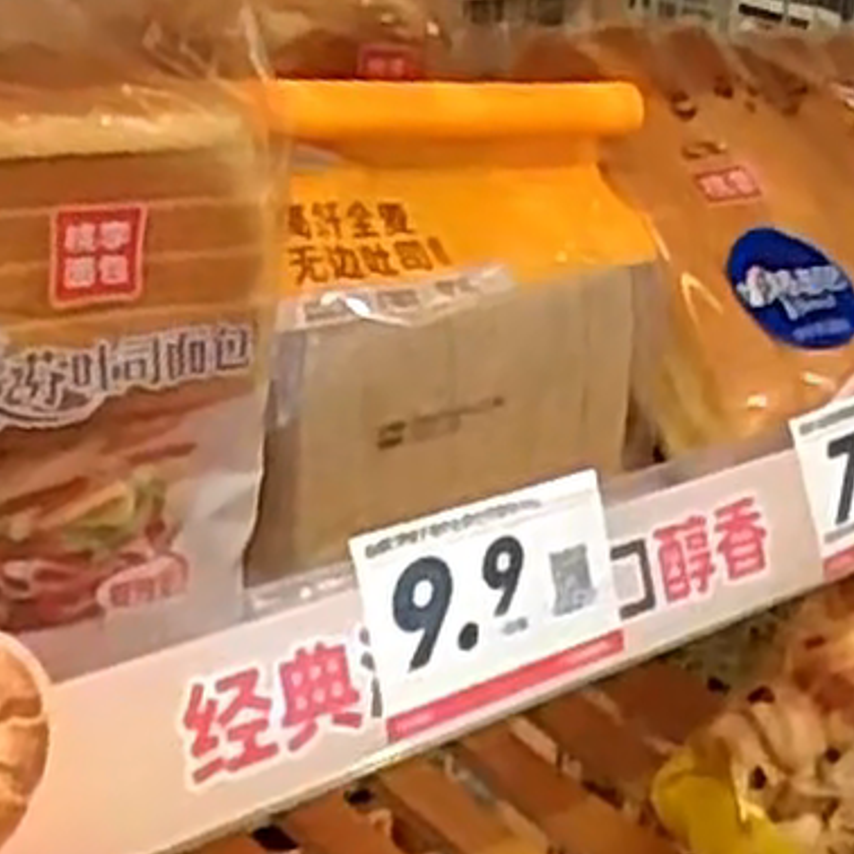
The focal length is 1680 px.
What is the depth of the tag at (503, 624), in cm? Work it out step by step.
Endpoints: (367, 646), (614, 572)
Actual span ≈ 8.0 cm
Span in the image = √((614 − 367)² + (646 − 572)²) = 258 px
Distance = focal length × actual span / span in the image = 1680 × 8.0 / 258 = 52.1 cm
